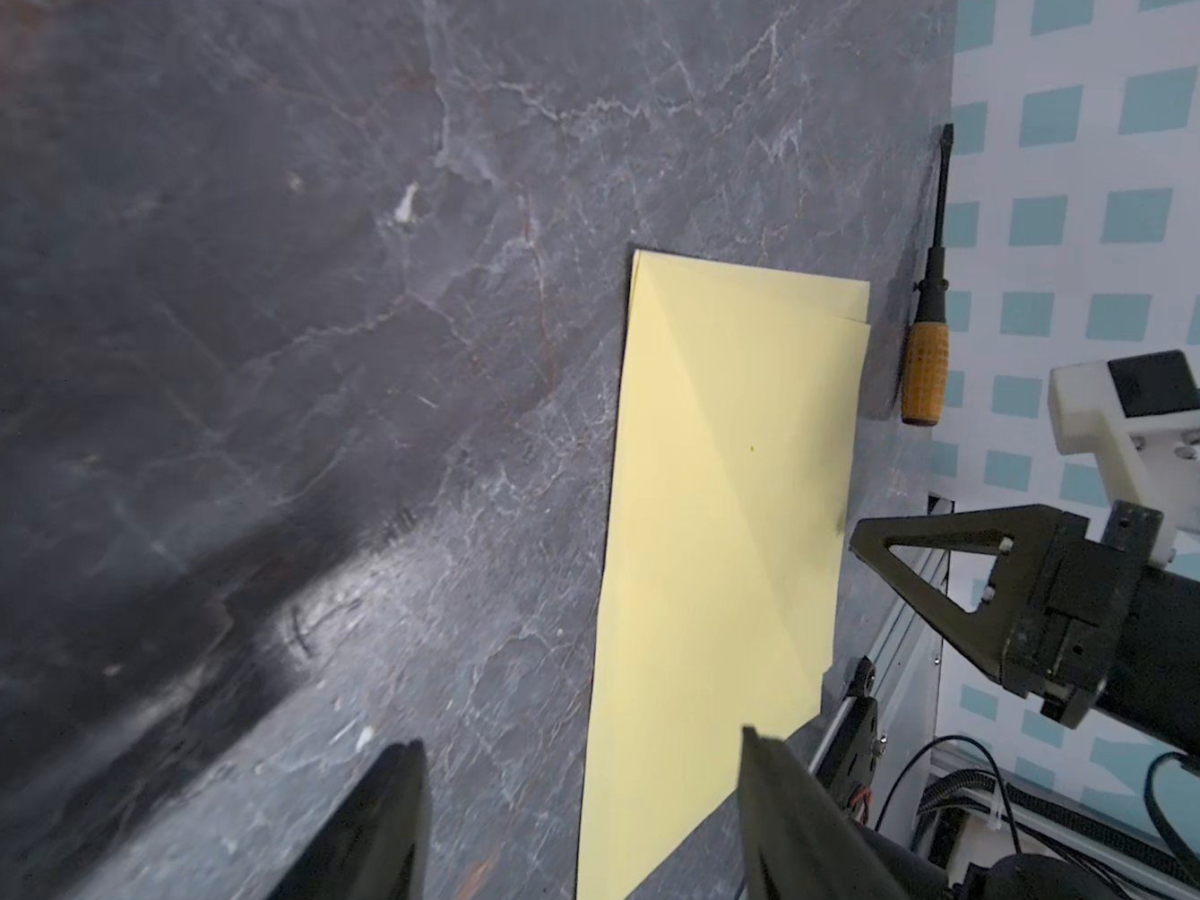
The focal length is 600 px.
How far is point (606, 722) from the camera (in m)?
0.179
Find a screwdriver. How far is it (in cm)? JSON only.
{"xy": [928, 336], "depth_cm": 34.0}
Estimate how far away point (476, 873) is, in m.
0.146
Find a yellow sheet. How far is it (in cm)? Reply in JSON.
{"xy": [742, 340], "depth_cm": 20.5}
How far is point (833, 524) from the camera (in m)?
0.305
